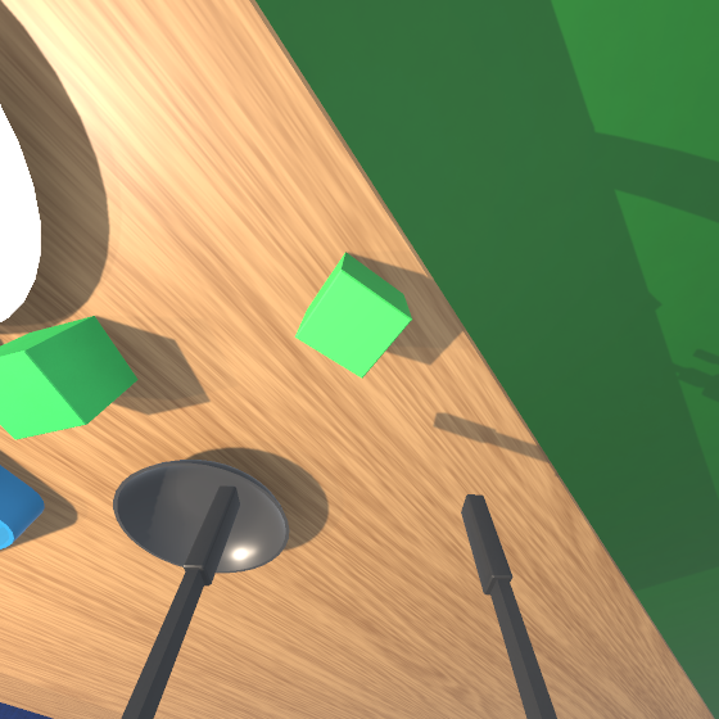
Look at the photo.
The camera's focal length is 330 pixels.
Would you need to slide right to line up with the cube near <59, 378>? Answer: no
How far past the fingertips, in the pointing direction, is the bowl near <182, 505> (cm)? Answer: 9.3 centimeters
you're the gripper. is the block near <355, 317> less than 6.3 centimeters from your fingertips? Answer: no
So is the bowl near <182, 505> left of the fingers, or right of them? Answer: left
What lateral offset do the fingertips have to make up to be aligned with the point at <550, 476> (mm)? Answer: right: 162 millimeters
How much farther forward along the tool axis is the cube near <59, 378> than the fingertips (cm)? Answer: 5.8 centimeters
